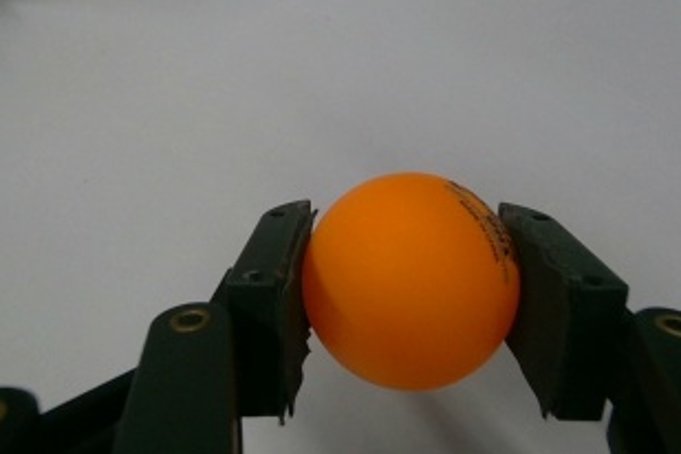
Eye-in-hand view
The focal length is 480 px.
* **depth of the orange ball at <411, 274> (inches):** 2.9
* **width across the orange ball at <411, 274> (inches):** 1.4
